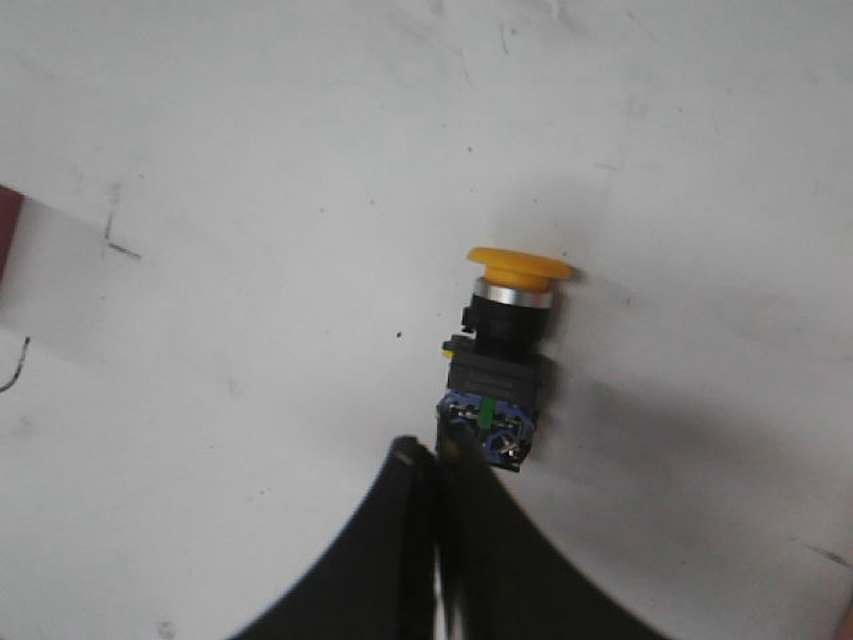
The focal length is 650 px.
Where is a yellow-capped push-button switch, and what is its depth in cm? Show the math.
Pixel: (525, 272)
Endpoints: (515, 288), (522, 252)
Span in the image = √((522 - 515)² + (288 - 252)²) = 37 px
Real span ≈ 1.3 cm
Distance = focal length · real span / span in the image = 650 · 1.3 / 37 = 22.8 cm
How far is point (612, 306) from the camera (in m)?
0.256
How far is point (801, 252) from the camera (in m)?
0.242
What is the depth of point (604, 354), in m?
0.257
